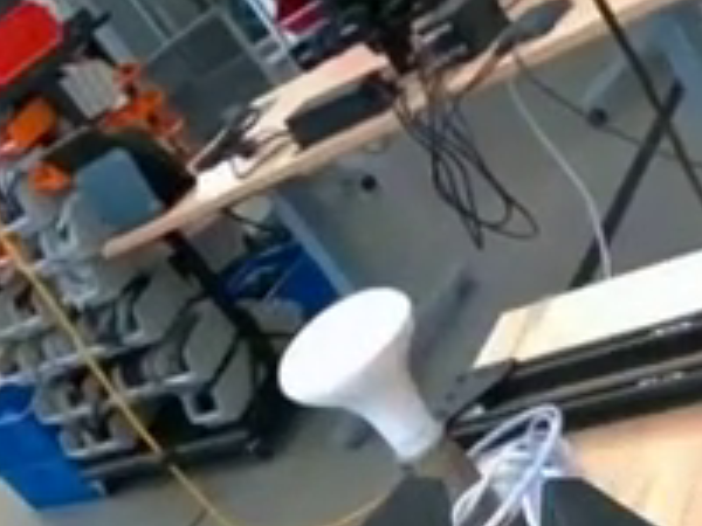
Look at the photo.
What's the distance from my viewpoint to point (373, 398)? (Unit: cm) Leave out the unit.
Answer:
68
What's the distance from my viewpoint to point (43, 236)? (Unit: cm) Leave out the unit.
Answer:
312
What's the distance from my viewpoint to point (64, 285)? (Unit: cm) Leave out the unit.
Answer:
321
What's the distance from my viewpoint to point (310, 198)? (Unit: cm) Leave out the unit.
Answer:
309
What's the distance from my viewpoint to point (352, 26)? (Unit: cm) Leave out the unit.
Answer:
234
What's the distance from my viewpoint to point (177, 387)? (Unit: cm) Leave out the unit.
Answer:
325
